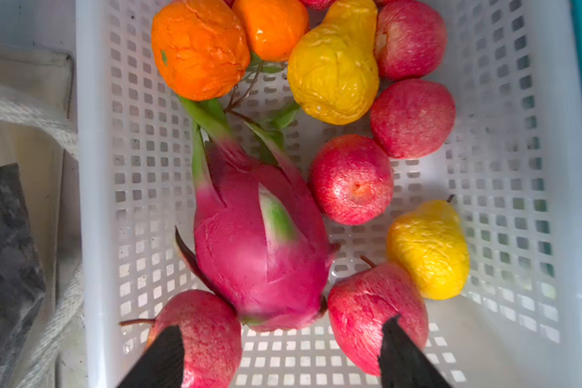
Using the wrist camera's axes, express the position of the yellow fruit seen at 426,245 relative to the white basket seen at 521,337 as left/right, up/down and forward/back distances. Answer: left: 4.3cm / up: 4.2cm / forward: 2.5cm
Horizontally in the image, which side of the gripper is the orange seen at 197,35 on? Answer: left
Toward the yellow fruit seen at 426,245 in the image: is the orange seen at 197,35 moved up or down? Answer: down
